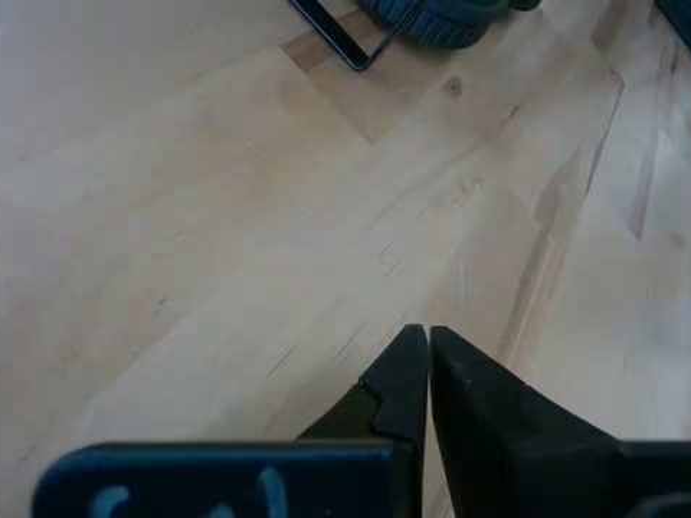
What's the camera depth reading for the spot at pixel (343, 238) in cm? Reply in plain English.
The depth is 13.3 centimeters.
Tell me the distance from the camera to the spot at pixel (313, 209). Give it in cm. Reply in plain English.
13.1 centimeters.
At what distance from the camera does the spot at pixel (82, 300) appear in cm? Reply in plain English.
It's 9.4 centimeters away.
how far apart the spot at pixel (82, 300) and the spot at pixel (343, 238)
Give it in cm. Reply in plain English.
Best guess: 6.5 centimeters.
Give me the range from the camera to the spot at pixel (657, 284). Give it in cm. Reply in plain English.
About 22.5 centimeters from the camera.
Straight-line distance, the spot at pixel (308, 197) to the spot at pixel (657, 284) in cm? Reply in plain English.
Roughly 19.6 centimeters.
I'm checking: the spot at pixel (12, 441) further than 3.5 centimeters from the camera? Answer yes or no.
Yes
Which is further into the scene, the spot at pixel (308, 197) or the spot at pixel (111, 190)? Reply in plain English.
The spot at pixel (308, 197).
